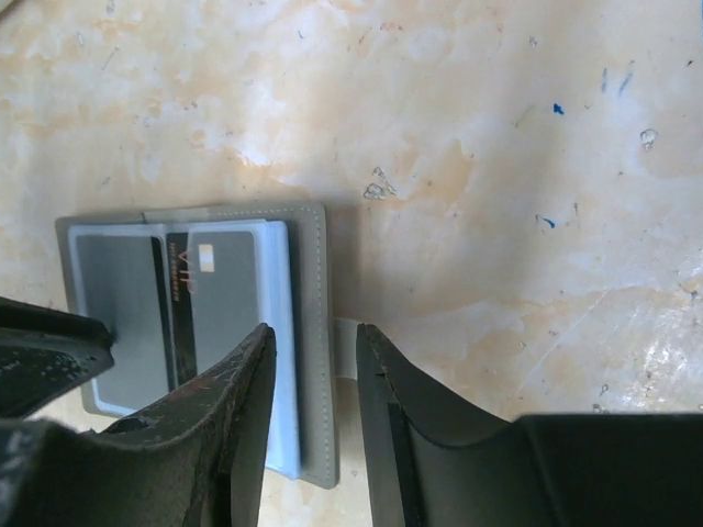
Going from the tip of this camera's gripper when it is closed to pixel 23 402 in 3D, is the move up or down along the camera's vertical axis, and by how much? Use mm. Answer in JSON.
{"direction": "down", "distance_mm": 35}

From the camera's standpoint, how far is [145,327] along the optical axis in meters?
0.209

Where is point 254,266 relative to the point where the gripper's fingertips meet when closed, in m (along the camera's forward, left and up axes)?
(0.026, 0.025, 0.020)

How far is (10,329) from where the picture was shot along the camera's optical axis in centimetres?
17.8

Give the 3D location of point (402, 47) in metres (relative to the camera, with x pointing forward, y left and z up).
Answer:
(0.163, -0.017, 0.074)

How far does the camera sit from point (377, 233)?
0.570 feet

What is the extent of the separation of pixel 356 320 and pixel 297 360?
0.089ft

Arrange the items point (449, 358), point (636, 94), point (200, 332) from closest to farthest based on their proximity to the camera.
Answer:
point (636, 94) → point (449, 358) → point (200, 332)

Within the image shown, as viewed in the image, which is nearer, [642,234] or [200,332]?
[642,234]

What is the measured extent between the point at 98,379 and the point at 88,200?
0.295 ft

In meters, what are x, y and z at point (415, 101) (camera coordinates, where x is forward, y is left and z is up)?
(0.163, -0.022, 0.055)

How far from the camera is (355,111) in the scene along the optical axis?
0.563ft

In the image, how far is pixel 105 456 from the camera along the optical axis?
0.124ft

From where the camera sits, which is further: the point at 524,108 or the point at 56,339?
the point at 56,339

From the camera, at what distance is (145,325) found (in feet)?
0.684

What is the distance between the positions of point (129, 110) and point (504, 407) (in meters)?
0.202

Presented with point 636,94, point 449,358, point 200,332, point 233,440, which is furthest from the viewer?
point 200,332

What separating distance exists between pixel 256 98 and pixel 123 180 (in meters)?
0.082

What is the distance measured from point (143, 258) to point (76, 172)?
0.229 ft

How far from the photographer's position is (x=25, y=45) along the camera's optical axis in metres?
0.235

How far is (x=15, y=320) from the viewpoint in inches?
7.80

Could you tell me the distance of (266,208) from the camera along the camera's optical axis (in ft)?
0.613

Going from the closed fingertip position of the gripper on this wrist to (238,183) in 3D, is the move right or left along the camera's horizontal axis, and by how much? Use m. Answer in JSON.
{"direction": "left", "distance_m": 0.036}

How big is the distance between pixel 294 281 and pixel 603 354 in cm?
10.4

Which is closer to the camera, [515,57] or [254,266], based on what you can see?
[515,57]

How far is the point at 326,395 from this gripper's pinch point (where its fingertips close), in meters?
0.039

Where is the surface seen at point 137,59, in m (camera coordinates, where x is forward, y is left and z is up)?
(0.208, 0.096, 0.091)
